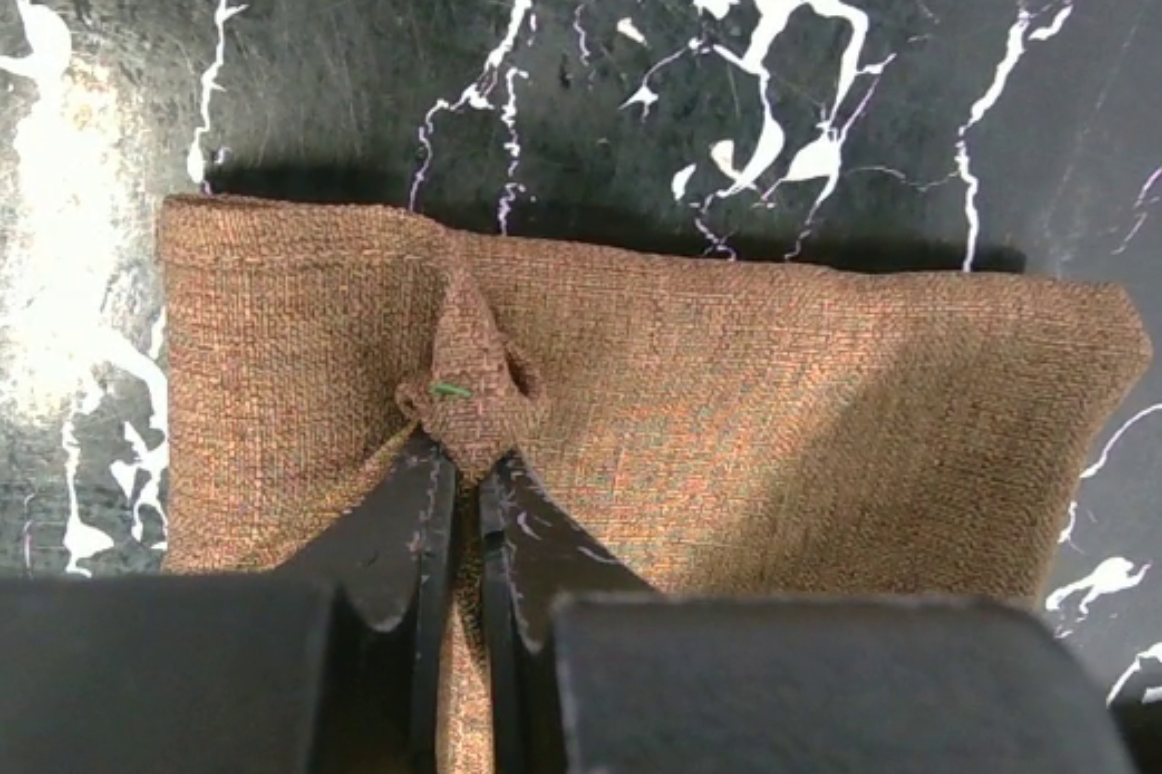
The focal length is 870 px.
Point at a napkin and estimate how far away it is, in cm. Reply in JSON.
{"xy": [772, 413], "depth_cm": 16.2}
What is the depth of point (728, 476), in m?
0.167
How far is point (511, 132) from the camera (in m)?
0.143
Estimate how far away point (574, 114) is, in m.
0.144
